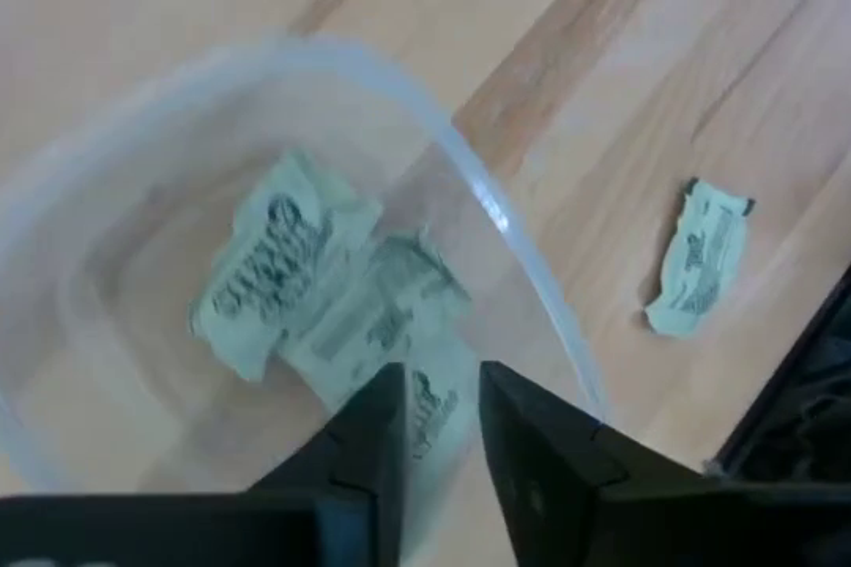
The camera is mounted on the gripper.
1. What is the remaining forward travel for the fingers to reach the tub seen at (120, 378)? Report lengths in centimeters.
1.2 centimeters
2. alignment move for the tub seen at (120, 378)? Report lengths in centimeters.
7.6 centimeters to the left, 0.8 centimeters down
